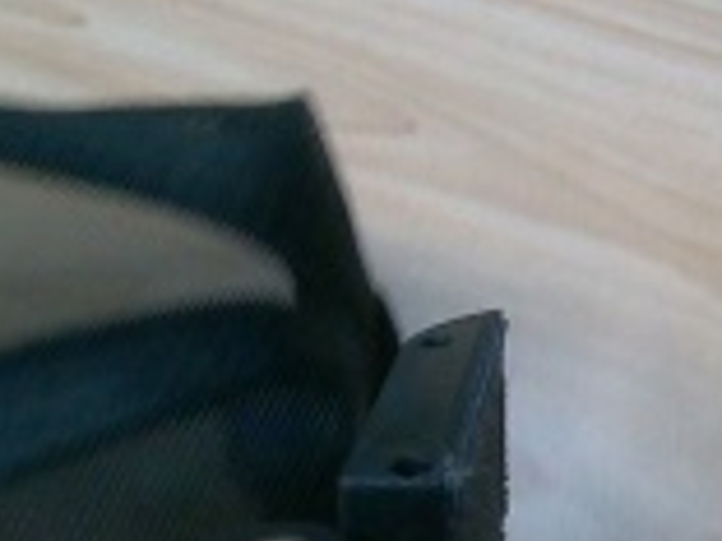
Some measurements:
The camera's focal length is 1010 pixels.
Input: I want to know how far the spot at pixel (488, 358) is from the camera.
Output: 9.3 centimeters
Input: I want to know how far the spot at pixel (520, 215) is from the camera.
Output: 20.4 centimeters
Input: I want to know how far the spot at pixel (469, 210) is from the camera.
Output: 20.8 centimeters
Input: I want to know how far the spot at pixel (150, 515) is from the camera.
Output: 15.8 centimeters
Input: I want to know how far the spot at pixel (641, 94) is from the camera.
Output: 21.8 centimeters
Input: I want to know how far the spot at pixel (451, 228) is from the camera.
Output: 20.5 centimeters
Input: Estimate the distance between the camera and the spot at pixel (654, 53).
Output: 22.6 centimeters
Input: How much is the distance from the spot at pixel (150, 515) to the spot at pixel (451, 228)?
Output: 8.2 centimeters
